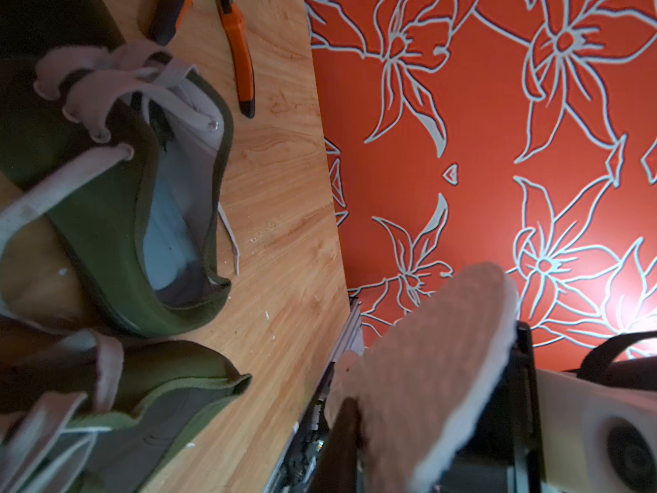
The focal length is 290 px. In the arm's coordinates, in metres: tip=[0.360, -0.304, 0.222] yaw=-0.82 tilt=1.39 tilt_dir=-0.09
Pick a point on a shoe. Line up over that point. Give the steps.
Shoe: at (71, 429)
Going straight down, the gripper lands at: (101, 392)
Error right in the image ≈ -0.013 m
Error up in the image ≈ -0.008 m
Image right, in the arm's axes = (cos(yaw), sin(yaw)) = (cos(-0.82), sin(-0.82)) = (0.682, -0.731)
Image up, in the arm's axes = (-sin(yaw), cos(yaw)) = (0.731, 0.682)
Move = error right × image right + error up × image up = -0.013 × (0.682, -0.731) + (-0.008) × (0.731, 0.682) = (-0.015, 0.004) m
Target = tip + move = (0.360, -0.304) + (-0.015, 0.004) = (0.345, -0.300) m
Distance to move = √((-0.015)² + 0.004²) = 0.016 m
Lined up before moving (within 0.02 m)? 0.016 < 0.02, so yes
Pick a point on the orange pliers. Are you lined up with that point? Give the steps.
Orange pliers: at (171, 18)
Going straight down, the gripper lands at: (101, 392)
Error right in the image ≈ 0.039 m
Error up in the image ≈ 0.257 m
Image right, in the arm's axes = (cos(yaw), sin(yaw)) = (cos(-0.82), sin(-0.82)) = (0.682, -0.731)
Image up, in the arm's axes = (-sin(yaw), cos(yaw)) = (0.731, 0.682)
Move = error right × image right + error up × image up = 0.039 × (0.682, -0.731) + 0.257 × (0.731, 0.682) = (0.214, 0.147) m
Target = tip + move = (0.360, -0.304) + (0.214, 0.147) = (0.574, -0.157) m
Distance to move = √(0.214² + 0.147²) = 0.260 m
Lined up (within 0.02 m)? 0.260 ≥ 0.02, so no
